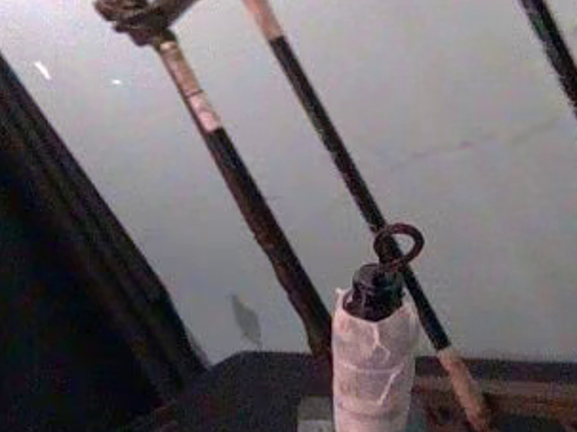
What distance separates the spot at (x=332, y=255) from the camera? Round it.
72 cm
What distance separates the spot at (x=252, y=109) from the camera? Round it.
69 cm
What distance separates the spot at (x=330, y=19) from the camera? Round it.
54 cm
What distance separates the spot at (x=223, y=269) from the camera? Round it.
92 cm
